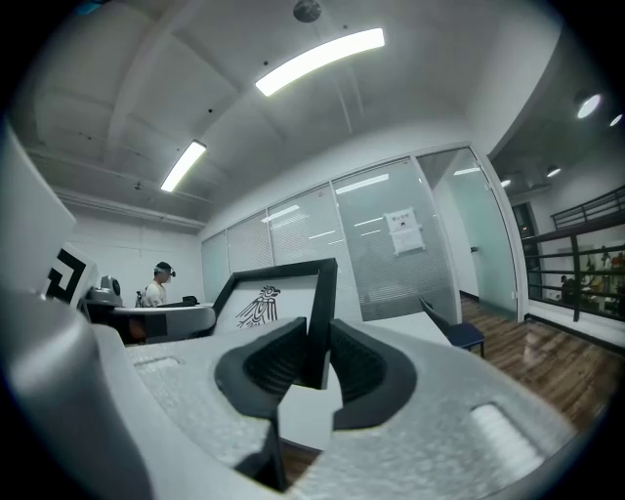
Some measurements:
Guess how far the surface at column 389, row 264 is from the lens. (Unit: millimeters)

Approximately 1588 mm.

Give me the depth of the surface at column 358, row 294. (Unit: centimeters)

Approximately 168.2 cm.

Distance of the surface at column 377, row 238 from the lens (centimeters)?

Approximately 166.8 cm.

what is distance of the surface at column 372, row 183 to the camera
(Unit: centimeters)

Approximately 174.6 cm.

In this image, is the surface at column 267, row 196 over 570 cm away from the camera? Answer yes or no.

No.

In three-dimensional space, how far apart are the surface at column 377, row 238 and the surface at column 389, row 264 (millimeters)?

Approximately 325 mm.

